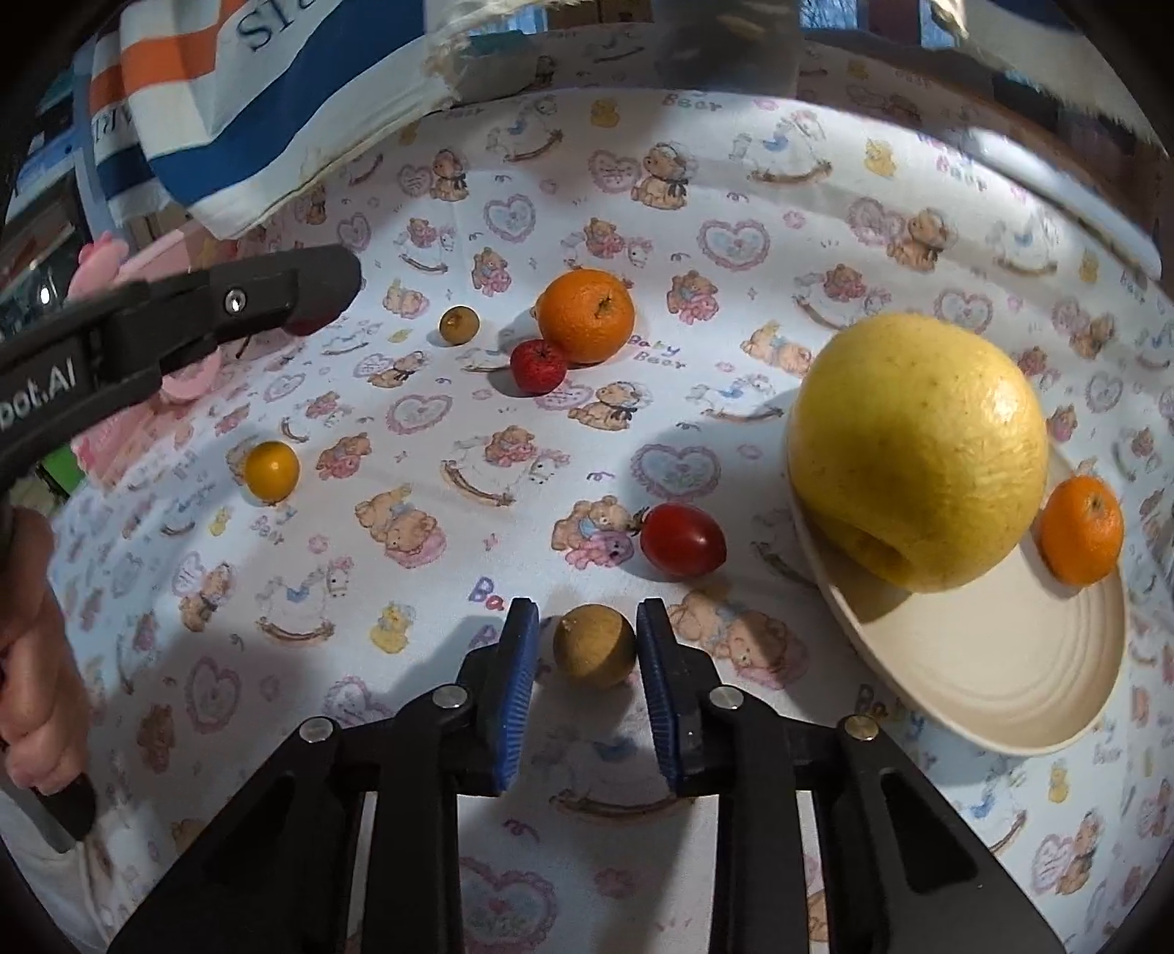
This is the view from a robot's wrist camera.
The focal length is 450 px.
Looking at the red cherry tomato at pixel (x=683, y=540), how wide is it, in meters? Approximately 0.03 meters
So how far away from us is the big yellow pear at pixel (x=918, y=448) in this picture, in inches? Approximately 3 inches
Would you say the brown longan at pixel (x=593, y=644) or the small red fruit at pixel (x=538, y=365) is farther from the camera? The small red fruit
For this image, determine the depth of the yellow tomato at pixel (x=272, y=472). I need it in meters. Approximately 0.17 meters
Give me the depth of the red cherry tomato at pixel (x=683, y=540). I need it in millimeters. Approximately 136 millimeters
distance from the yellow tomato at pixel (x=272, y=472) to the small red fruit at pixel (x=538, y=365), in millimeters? Approximately 135 millimeters
